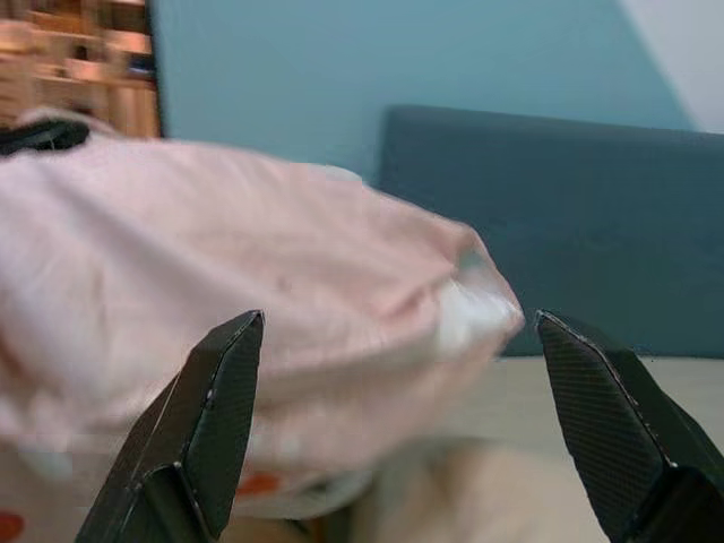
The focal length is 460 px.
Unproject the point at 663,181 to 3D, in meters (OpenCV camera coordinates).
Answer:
(0.567, -0.156, 0.859)

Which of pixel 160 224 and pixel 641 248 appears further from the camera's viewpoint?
pixel 641 248

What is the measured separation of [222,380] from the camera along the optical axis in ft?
0.279

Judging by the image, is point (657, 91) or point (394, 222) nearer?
point (394, 222)

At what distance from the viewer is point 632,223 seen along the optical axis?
2.903ft

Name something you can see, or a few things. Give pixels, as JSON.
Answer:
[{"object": "pillow", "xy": [226, 261]}]

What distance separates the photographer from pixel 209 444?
0.253 feet

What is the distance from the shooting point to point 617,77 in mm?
846

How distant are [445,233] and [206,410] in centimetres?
29.1

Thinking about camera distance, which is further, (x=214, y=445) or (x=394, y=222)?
(x=394, y=222)

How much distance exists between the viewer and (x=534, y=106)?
0.868 metres

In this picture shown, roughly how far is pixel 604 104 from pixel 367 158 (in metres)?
0.460

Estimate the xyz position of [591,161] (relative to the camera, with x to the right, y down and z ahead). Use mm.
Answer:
(424, -191, 846)

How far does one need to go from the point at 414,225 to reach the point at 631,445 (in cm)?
26.6

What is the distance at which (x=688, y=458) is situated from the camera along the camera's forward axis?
0.067m

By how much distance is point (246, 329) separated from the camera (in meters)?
0.102

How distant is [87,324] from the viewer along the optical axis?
0.143m

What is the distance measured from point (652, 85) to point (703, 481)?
991mm
